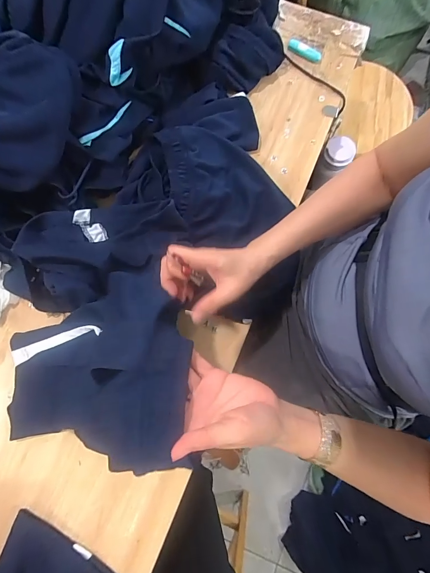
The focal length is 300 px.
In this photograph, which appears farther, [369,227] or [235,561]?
[235,561]

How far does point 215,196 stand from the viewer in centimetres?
48.4

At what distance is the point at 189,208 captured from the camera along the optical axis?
0.478 metres

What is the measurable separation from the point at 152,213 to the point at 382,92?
0.711 meters

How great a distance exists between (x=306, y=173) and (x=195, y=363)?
401 millimetres

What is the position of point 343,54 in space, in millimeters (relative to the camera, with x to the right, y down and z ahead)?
(242, -437, 570)

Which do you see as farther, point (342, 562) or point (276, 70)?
point (342, 562)

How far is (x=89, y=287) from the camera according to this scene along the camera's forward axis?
1.489 feet

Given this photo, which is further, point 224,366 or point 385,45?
point 385,45

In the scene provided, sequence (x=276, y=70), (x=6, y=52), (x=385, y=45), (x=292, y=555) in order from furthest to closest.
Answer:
(x=385, y=45) → (x=292, y=555) → (x=276, y=70) → (x=6, y=52)

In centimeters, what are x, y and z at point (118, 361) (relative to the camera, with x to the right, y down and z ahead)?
(-9.4, 7.3, 29.6)

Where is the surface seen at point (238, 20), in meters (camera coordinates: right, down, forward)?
(0.039, -0.455, 0.518)

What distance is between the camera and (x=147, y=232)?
48.9 cm

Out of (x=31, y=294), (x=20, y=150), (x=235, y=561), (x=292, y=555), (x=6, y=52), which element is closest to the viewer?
(x=6, y=52)

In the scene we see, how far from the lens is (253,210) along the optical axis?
49.0 centimetres

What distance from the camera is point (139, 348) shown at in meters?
0.296

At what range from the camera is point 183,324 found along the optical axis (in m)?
0.495

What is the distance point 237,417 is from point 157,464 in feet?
0.271

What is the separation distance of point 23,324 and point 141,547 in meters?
0.378

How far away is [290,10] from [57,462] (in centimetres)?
89.9

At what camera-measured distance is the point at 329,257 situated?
1.395ft

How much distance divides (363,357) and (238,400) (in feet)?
0.632

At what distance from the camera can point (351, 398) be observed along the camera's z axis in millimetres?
433
